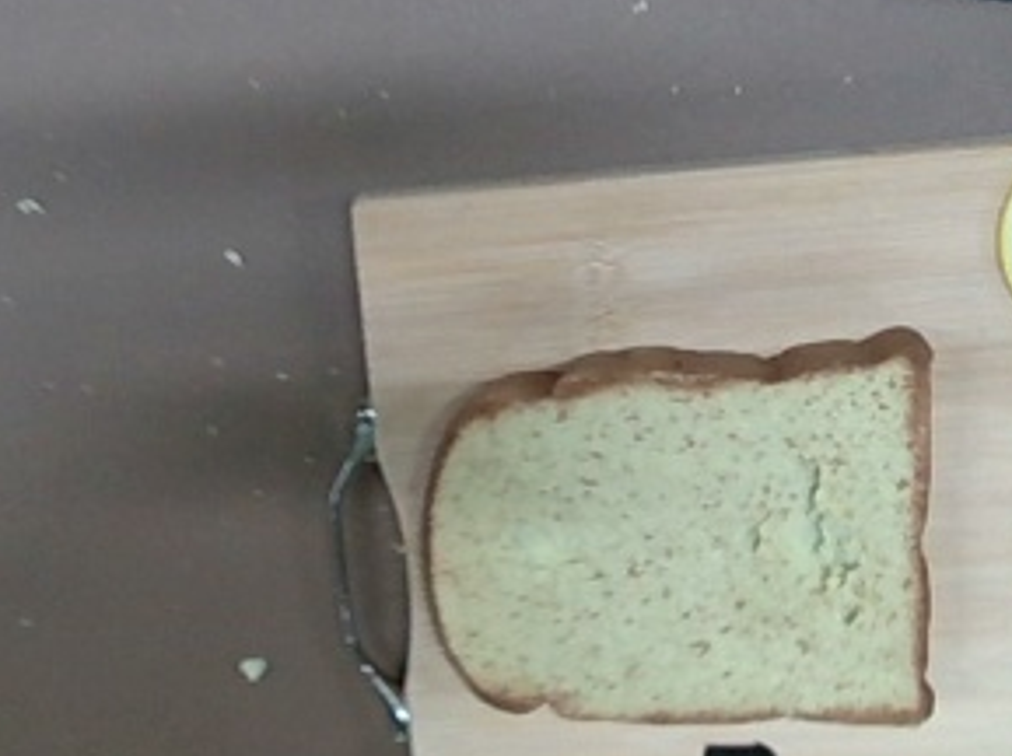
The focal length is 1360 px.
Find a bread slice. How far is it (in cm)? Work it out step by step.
Position in the image: (674, 533)
Endpoints: (425, 526), (922, 526)
Size in the image = 922 − 425 = 497 px
Physical size ≈ 14.5 cm
Depth = focal length × physical size ÷ size in the image = 1360 × 14.5 ÷ 497 = 39.7 cm
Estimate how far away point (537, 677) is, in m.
0.419
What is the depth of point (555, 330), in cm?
39.2
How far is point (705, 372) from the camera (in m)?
0.390
